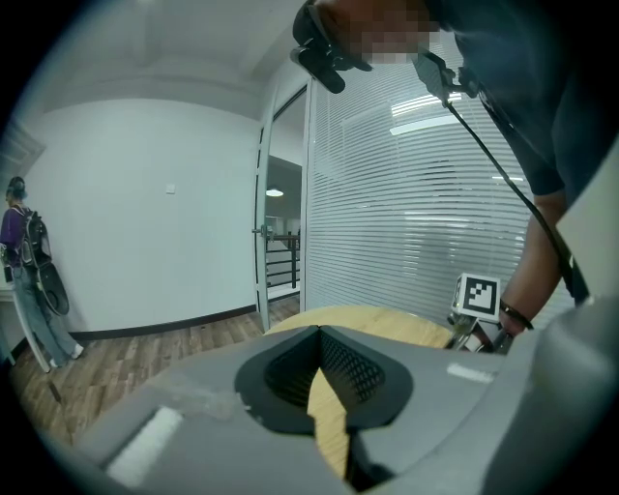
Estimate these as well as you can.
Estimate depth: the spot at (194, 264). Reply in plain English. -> The distance between the lens and the spot at (194, 264) is 1.29 metres.
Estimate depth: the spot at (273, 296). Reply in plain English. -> The distance between the lens and the spot at (273, 296) is 1.97 metres.
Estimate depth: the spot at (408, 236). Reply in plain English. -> The distance between the lens and the spot at (408, 236) is 0.53 metres.
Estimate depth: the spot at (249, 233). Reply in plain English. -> The distance between the lens and the spot at (249, 233) is 1.68 metres.
